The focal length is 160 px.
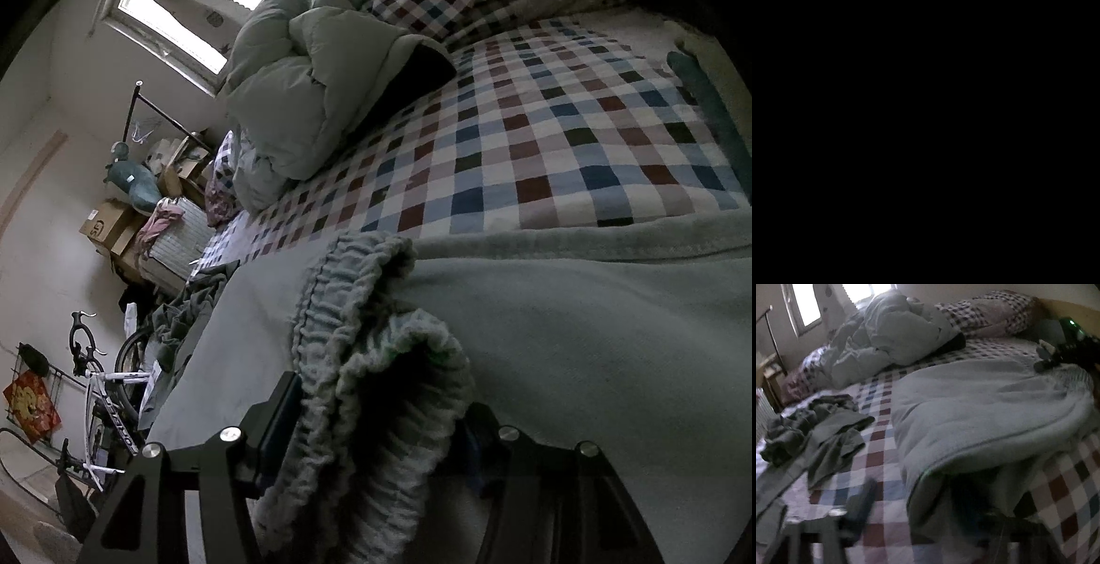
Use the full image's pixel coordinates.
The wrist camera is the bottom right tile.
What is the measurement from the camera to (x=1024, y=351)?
53.9 centimetres

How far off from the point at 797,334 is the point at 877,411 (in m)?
1.451

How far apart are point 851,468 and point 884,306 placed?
0.571 m

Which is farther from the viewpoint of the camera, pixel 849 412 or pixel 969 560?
pixel 849 412

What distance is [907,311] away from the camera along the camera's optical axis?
0.468 meters

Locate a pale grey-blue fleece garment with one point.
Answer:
(981,411)

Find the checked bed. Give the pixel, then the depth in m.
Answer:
(890,519), 0.136 m

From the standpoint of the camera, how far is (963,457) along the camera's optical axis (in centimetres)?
8.0

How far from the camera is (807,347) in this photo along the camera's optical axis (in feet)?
3.272

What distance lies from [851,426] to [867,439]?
61mm

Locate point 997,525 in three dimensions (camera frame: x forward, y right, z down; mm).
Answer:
(62, 36, 49)

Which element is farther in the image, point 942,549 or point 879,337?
point 879,337

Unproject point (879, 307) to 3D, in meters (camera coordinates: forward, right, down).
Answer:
(0.474, -0.168, -0.455)

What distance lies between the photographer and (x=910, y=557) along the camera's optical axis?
107mm

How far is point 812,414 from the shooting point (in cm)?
31.3

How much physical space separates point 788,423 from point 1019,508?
46.0 cm

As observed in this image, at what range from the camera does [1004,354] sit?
51.6 cm

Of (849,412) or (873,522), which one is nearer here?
(873,522)

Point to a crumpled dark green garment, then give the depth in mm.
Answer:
[813, 436], 249 mm

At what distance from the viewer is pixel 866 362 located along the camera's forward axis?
1.699 feet

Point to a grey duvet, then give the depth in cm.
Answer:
[890,336], 48.1 cm
